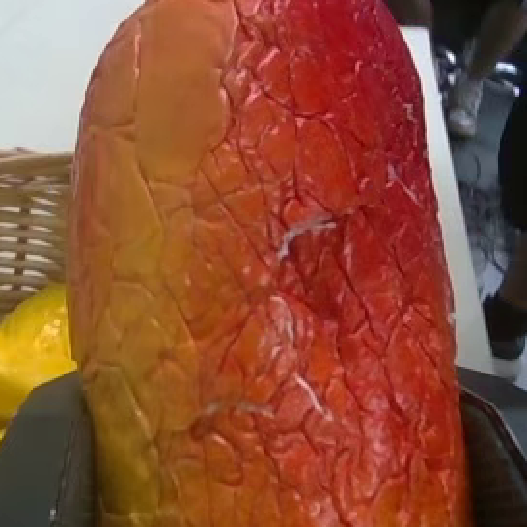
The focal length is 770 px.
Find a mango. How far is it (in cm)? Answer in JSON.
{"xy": [278, 387], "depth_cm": 6.9}
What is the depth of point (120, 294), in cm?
7.8
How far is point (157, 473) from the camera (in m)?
0.071
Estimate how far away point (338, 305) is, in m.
0.072
